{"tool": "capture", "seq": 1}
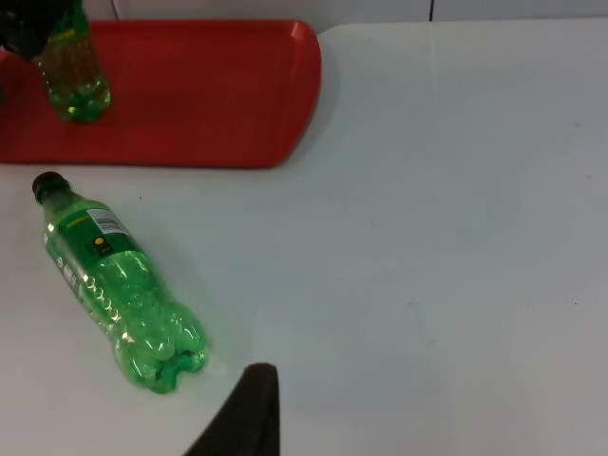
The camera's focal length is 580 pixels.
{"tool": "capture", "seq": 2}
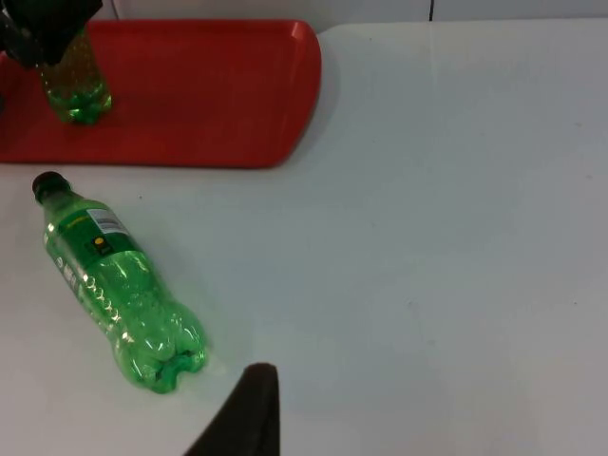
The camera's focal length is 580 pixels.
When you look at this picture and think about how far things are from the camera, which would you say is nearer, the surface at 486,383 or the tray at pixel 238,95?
surface at 486,383
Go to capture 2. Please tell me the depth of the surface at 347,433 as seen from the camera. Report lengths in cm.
39.6
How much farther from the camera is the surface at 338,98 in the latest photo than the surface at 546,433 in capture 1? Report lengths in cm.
24.8
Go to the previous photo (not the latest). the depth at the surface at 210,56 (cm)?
69.9
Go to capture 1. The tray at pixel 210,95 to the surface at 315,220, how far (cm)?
22.5
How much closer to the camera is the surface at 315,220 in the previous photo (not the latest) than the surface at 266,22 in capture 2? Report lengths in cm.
19.3
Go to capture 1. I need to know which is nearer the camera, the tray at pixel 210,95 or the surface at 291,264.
surface at 291,264
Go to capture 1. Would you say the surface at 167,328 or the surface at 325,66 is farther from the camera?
surface at 325,66
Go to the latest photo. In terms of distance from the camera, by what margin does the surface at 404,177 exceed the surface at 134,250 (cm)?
10.3
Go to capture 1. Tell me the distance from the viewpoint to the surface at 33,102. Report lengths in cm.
65.9
